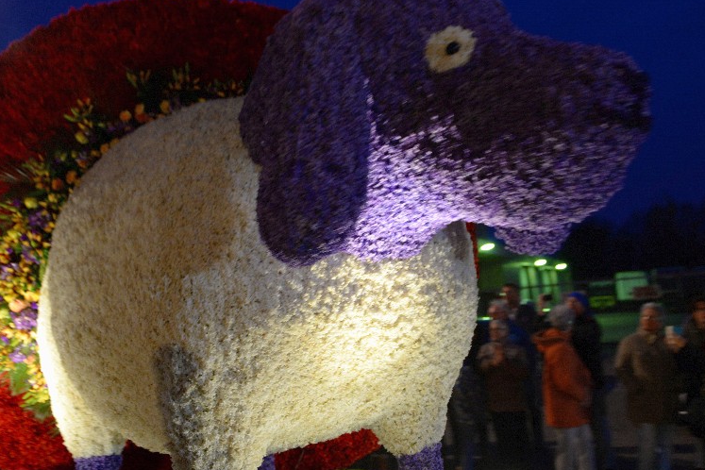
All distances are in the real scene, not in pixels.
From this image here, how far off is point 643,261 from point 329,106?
3581cm

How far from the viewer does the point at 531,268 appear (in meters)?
25.4

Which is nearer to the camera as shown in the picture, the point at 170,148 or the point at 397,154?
the point at 397,154

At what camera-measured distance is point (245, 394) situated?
1.89 metres

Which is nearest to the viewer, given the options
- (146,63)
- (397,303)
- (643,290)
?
(397,303)

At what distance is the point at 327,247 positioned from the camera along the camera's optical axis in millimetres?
1726

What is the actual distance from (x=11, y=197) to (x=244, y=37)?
1.24 m

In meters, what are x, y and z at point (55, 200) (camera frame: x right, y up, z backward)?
(-1.25, 0.14, -2.49)

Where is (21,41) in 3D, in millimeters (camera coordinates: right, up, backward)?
(-1469, 860, -2614)

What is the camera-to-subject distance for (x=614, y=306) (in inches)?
862

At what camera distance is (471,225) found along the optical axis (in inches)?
134

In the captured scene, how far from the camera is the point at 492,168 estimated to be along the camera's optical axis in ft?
5.52

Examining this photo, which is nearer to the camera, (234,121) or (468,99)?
(468,99)

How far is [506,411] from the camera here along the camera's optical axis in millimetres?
4799

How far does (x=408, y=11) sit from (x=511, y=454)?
4.07 m

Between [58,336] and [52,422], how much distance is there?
908mm

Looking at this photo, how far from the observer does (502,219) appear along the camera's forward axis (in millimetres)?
1815

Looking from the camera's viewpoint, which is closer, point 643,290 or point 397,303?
point 397,303

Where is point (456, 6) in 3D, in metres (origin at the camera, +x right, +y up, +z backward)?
(0.30, 0.67, -1.76)

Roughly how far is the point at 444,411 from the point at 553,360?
7.59 ft

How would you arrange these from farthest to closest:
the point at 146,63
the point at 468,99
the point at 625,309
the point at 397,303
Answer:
1. the point at 625,309
2. the point at 146,63
3. the point at 397,303
4. the point at 468,99

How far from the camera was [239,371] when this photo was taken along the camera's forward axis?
1.86 metres

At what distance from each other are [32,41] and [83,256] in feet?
3.57
